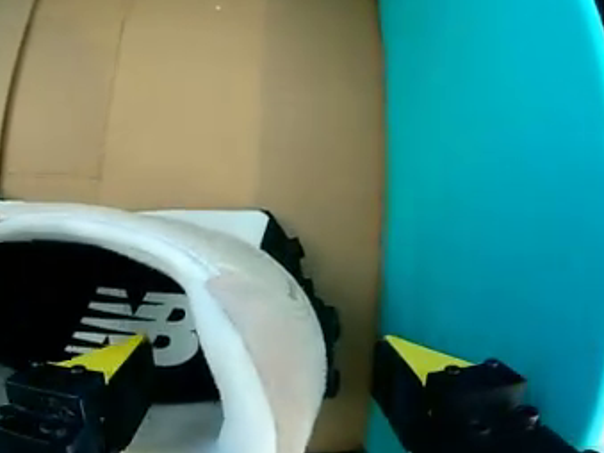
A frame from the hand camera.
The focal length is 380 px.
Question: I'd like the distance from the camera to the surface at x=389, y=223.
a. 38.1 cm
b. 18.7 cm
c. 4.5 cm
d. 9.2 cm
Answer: b. 18.7 cm

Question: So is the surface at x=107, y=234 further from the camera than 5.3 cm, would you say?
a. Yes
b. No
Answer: a. Yes

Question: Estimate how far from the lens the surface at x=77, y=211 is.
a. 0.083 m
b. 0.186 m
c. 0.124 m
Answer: a. 0.083 m

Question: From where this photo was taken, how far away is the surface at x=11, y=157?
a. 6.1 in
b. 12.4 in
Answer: a. 6.1 in

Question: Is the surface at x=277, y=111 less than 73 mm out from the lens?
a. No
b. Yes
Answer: a. No

